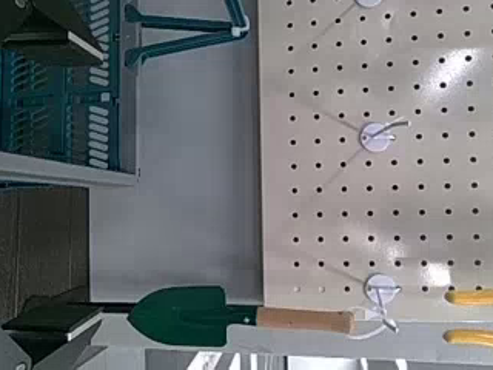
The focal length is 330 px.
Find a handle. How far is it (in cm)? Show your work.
Location: (273, 318)
Edges: (257, 318), (352, 323)
Span in the image = √((352 − 257)² + (323 − 318)²) = 95 px
Real span ≈ 8.6 cm
Distance = focal length × real span / span in the image = 330 × 8.6 / 95 = 29.9 cm
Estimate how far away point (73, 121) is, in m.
0.34
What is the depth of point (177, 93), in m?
0.46
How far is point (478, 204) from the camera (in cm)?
36.9
